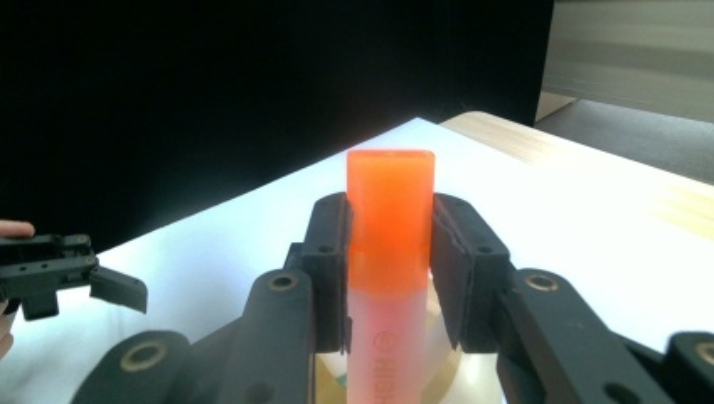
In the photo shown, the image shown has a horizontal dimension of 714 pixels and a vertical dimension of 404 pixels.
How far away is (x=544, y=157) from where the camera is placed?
1.372 feet

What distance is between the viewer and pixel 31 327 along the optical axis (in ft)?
1.060

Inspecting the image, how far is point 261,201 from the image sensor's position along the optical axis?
0.422 m

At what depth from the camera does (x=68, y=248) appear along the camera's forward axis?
0.249 meters

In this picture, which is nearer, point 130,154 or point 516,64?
point 130,154

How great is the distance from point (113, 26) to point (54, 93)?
0.473 ft

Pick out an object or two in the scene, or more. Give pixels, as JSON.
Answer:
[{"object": "highlighter", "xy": [389, 244]}]

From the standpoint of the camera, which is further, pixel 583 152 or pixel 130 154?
pixel 130 154

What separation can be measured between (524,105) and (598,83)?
15.30 inches

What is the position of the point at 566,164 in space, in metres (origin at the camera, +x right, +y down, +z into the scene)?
(0.231, -0.041, 0.400)

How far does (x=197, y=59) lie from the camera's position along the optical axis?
0.658 metres

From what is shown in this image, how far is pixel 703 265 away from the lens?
9.53 inches

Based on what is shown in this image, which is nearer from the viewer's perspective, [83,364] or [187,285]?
[83,364]

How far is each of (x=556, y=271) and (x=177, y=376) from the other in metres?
0.270

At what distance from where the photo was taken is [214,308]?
0.297 m

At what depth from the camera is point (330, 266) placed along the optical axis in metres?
0.070

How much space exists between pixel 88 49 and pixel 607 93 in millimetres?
1528

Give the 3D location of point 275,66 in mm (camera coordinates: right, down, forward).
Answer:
(-162, -270, 731)
